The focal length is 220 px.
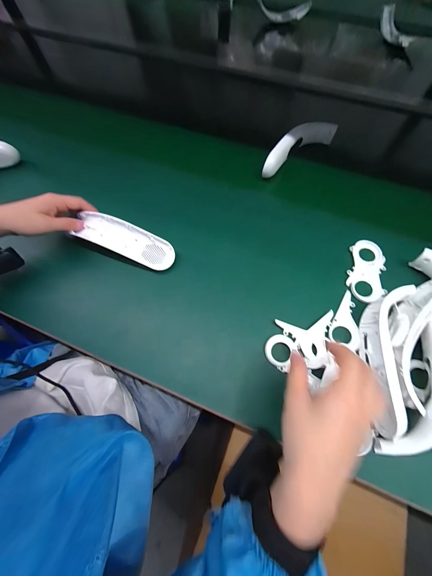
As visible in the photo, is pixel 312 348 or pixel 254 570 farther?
pixel 312 348

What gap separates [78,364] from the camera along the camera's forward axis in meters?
0.410

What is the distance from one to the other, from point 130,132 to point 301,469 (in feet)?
2.236

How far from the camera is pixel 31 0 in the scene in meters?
0.920

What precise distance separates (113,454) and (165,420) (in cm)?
17.3

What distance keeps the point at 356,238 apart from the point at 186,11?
4.209 feet

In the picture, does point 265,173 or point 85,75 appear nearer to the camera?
point 265,173

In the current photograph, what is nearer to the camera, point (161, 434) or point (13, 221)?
point (13, 221)

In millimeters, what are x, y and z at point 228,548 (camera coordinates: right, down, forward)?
(11, 222, 189)

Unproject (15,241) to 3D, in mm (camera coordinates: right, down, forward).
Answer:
(-325, -76, 358)

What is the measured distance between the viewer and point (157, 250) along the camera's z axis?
1.245 ft

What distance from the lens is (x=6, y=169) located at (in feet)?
1.544

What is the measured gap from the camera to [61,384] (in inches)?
15.50

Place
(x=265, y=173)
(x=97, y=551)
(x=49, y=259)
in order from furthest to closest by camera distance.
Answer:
1. (x=265, y=173)
2. (x=49, y=259)
3. (x=97, y=551)

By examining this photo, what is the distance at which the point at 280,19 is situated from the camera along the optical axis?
0.750m

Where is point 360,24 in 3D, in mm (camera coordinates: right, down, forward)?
(495, -901, 754)

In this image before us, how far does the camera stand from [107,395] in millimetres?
373

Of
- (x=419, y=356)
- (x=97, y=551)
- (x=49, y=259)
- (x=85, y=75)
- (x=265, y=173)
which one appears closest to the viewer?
(x=97, y=551)

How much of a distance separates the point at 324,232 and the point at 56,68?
6.200 ft

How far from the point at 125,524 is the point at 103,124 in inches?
28.71

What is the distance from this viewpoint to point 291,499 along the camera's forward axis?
0.594 feet

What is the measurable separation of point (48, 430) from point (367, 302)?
0.457 meters

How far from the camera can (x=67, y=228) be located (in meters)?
0.355
